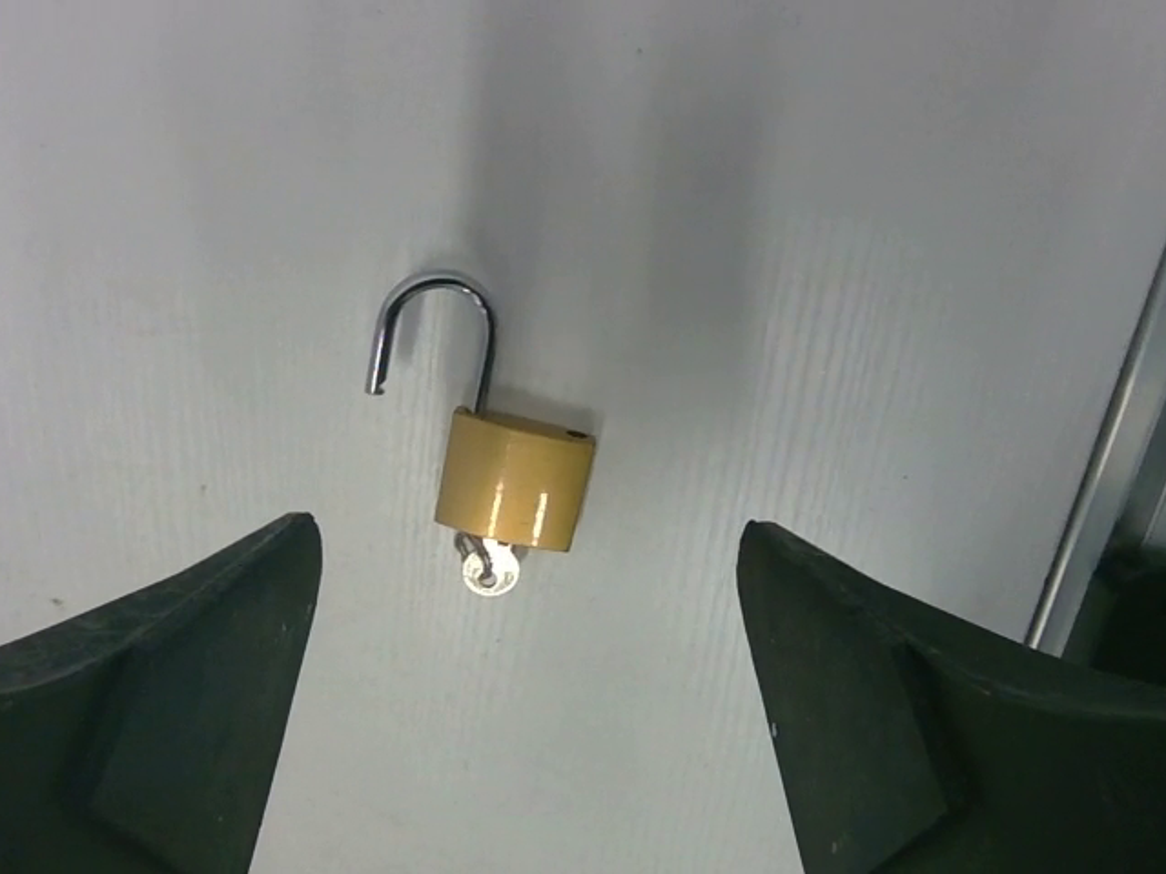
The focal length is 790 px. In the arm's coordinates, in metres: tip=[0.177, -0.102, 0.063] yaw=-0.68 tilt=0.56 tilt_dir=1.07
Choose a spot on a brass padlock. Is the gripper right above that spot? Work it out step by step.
Brass padlock: at (518, 459)
Spot straight below the gripper: (551, 445)
Gap right in the image: about -0.009 m
Gap up in the image: about -0.005 m
Image right, in the arm's axes = (cos(yaw), sin(yaw)) = (cos(-0.68), sin(-0.68)) = (0.778, -0.629)
Image up, in the arm's axes = (-sin(yaw), cos(yaw)) = (0.629, 0.778)
Move = gap right * image right + gap up * image up = -0.009 * (0.778, -0.629) + (-0.005) * (0.629, 0.778) = (-0.010, 0.002) m
New position = tip + move = (0.177, -0.102) + (-0.010, 0.002) = (0.167, -0.100) m
Length of the move = sqrt((-0.010)^2 + 0.002^2) = 0.010 m
Lined up (within 0.02 m)? 0.010 < 0.02, so yes
